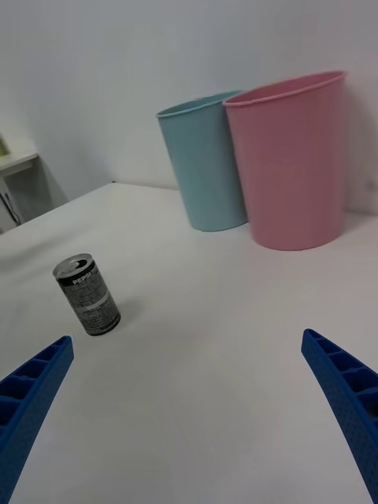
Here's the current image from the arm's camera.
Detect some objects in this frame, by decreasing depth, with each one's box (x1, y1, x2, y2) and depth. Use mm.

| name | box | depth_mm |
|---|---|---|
| light blue trash bin | [157, 91, 247, 232] | 505 |
| pink trash bin | [224, 71, 346, 250] | 393 |

